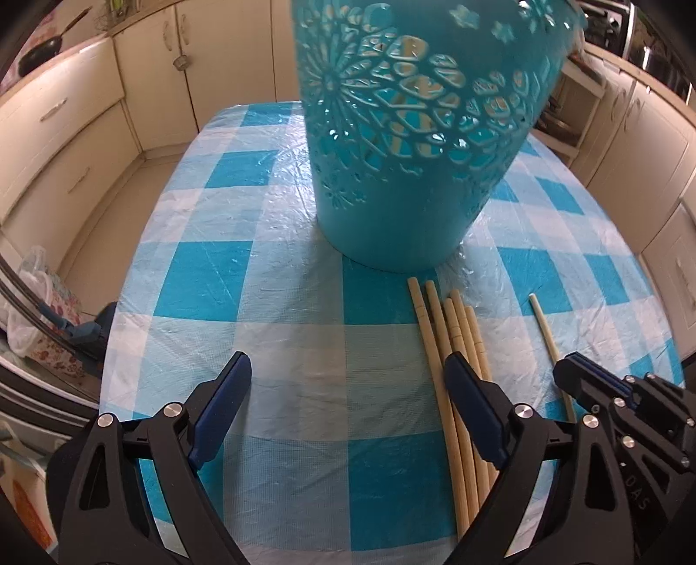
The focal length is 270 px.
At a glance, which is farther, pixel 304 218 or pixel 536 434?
pixel 304 218

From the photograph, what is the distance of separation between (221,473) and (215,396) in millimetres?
47

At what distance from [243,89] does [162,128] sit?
0.445 meters

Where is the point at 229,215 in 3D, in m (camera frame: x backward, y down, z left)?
(-0.170, -0.047, 0.081)

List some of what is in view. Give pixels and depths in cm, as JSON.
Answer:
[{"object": "single chopstick", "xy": [549, 343], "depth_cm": 12.7}, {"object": "teal cut-out basket", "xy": [405, 144], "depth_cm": 8.0}]

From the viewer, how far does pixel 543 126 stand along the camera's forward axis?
55.7 cm

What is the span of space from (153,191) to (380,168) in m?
1.142

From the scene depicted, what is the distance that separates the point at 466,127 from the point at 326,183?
7.2cm

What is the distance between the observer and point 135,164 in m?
0.903

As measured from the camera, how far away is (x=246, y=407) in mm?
106

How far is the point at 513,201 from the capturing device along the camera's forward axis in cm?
20.1

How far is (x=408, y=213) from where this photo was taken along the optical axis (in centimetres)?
10.9

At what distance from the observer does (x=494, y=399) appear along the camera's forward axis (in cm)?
7.5

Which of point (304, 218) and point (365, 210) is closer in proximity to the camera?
point (365, 210)

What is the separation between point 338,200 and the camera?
123 mm

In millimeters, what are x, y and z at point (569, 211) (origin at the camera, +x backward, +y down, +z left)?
(-205, -77, -240)

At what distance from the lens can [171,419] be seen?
0.199 ft

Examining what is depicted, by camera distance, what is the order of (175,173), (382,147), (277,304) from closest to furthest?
1. (382,147)
2. (277,304)
3. (175,173)
